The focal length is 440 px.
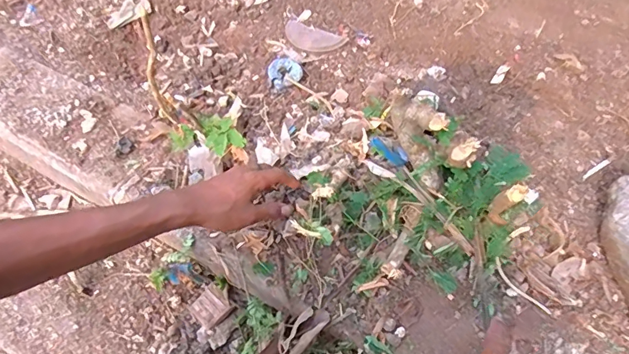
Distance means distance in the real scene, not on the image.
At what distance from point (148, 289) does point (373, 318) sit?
0.357 m

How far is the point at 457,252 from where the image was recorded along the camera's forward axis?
0.565m

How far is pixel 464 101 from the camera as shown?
2.399ft

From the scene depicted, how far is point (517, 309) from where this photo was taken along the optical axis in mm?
545

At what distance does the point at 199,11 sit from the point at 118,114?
29.0 cm

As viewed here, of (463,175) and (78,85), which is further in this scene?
(78,85)

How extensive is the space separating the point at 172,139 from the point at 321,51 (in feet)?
0.998

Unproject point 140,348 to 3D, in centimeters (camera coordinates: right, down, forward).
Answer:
(-25.2, 24.8, 63.4)

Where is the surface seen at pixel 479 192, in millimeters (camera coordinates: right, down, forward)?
(200, 19, 530)

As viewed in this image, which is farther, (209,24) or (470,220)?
(209,24)

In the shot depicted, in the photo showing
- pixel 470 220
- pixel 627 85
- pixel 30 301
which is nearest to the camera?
pixel 470 220

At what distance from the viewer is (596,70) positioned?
0.774 m

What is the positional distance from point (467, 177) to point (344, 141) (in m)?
0.176

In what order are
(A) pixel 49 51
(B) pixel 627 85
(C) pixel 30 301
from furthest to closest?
(A) pixel 49 51 > (B) pixel 627 85 > (C) pixel 30 301

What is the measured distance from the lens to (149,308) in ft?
2.178

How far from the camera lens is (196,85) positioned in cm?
74.7

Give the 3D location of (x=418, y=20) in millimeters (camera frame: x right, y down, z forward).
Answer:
(199, -299, 842)

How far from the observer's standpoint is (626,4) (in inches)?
33.32

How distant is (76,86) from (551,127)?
0.803 metres

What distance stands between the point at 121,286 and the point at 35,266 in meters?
0.328

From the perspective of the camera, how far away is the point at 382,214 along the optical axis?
58.1 cm

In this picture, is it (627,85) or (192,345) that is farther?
(627,85)

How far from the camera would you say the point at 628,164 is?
2.169 feet
